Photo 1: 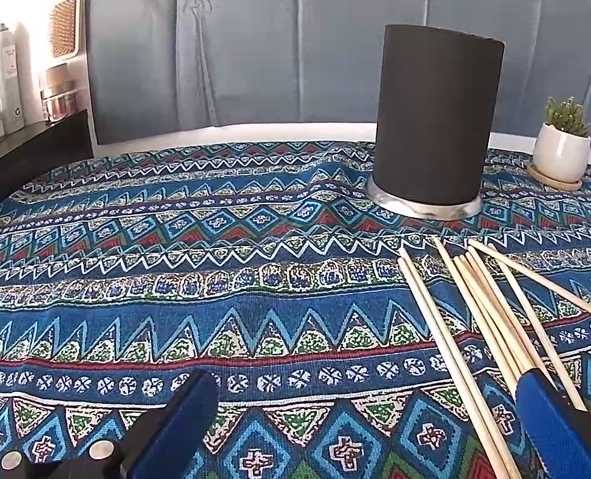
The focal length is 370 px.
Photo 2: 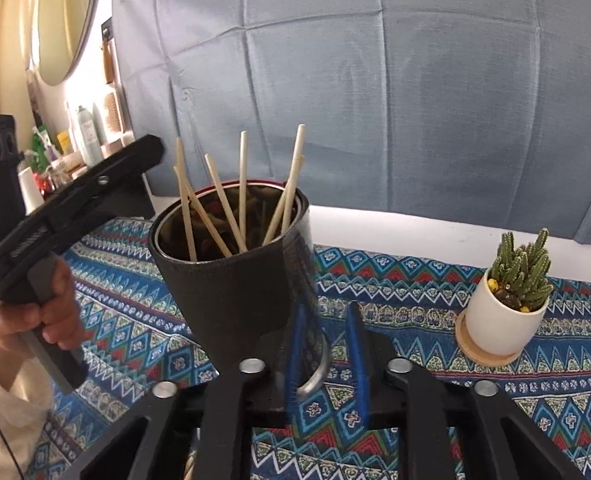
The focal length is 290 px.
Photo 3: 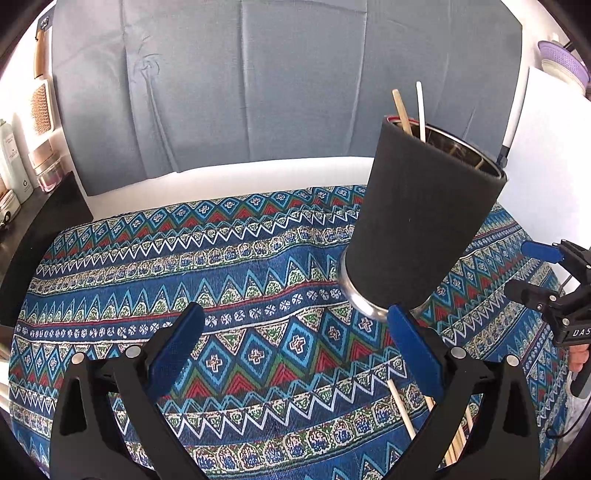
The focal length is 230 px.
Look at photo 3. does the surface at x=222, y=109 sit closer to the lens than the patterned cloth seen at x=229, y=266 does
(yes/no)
no

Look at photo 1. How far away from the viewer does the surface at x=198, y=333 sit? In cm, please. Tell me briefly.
Looks like 19.6 centimetres.

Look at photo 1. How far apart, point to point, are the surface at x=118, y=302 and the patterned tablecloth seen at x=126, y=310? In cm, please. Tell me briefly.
1.2 centimetres or so.

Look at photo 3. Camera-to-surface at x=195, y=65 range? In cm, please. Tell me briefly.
Close to 25.0 centimetres.

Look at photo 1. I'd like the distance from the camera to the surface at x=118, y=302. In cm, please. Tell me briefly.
About 22.1 centimetres.

